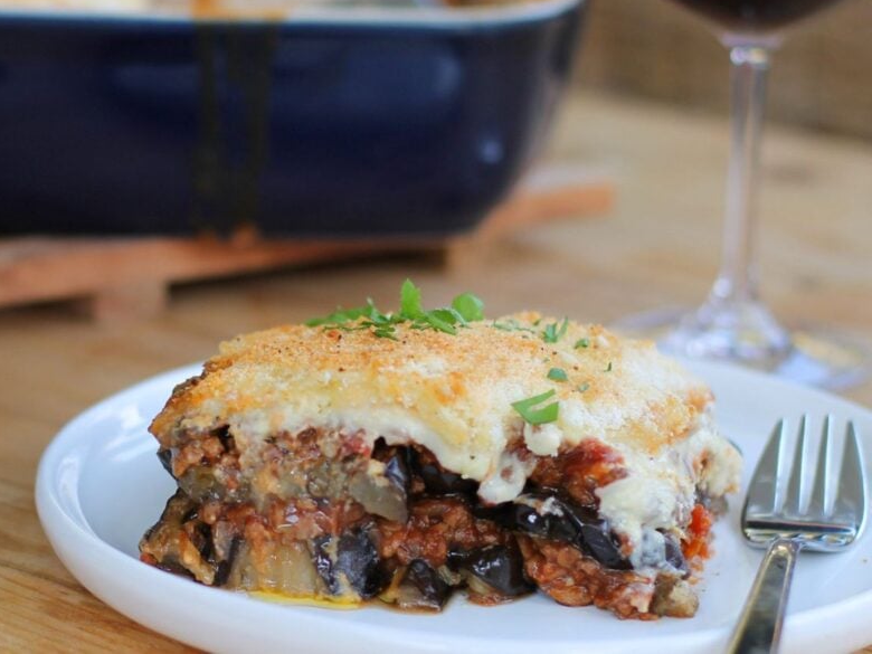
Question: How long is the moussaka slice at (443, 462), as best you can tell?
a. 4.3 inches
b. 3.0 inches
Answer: a.

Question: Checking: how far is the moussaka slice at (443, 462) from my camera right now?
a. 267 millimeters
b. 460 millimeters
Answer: b.

